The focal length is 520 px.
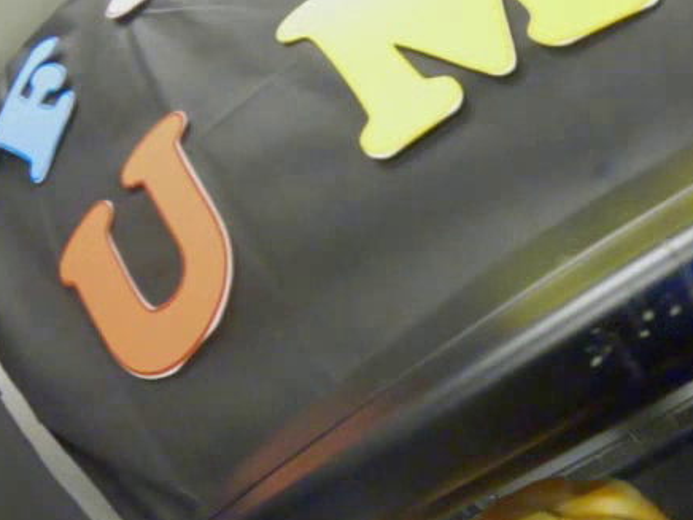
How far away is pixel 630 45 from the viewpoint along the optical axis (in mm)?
402

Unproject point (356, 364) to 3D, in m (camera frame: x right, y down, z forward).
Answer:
(0.009, 0.114, 0.497)

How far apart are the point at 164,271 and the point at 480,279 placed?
1.342 feet

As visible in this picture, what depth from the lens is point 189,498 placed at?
0.628m

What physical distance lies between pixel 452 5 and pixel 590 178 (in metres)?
0.289

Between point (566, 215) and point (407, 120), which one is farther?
point (407, 120)

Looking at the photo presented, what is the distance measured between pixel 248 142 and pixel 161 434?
42.2 cm

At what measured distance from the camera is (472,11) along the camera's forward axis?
19.47 inches

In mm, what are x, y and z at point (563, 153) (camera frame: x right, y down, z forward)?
(176, -112, 419)

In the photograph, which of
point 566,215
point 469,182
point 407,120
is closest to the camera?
point 566,215

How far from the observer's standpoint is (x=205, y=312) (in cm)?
60.4

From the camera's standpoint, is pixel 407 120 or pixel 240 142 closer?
pixel 407 120

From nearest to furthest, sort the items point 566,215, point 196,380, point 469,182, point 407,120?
1. point 566,215
2. point 469,182
3. point 407,120
4. point 196,380

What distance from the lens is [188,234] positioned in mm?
630

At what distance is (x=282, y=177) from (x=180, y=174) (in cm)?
17.4

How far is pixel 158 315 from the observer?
0.645m

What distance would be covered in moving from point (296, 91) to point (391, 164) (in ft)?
0.608

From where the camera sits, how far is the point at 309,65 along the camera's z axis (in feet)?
1.930

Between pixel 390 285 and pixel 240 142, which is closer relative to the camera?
pixel 390 285

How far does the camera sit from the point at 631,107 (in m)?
0.394

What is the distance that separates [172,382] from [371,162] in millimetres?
380

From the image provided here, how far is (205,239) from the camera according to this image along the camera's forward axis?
614mm

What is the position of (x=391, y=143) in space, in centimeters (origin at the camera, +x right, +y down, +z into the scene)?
(3.6, -13.1, 51.0)
